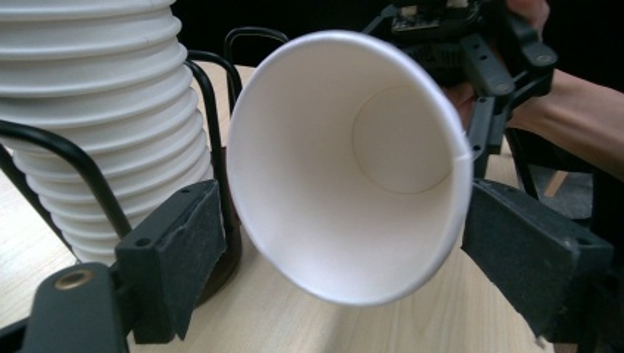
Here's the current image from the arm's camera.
Q1. Roughly how far is the surface at (305, 216) from the surface at (168, 224) in the actual scene, in millimeters? No need to be exact. Just the number.
A1. 73

Q2. What's the range from the camera to the surface at (305, 216), in millimeters? No need to be exact. Just the number.
A2. 136

Q3. how far away is the surface at (268, 144) from the camera in this shot
Answer in millimeters. No need to be exact. Just the number.
A3. 126

